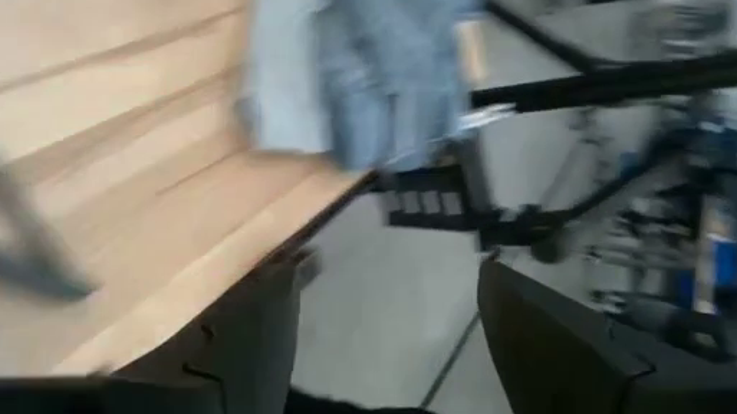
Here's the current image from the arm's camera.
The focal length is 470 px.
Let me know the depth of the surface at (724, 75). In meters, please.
0.550 m.
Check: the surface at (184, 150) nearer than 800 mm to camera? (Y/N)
Y.
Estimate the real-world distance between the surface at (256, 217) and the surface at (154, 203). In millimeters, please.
I'd say 110 mm.
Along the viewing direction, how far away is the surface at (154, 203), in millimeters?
Its depth is about 374 mm.
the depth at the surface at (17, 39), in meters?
The camera is 0.294 m from the surface at (17, 39).
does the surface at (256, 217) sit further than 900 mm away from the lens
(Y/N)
N.
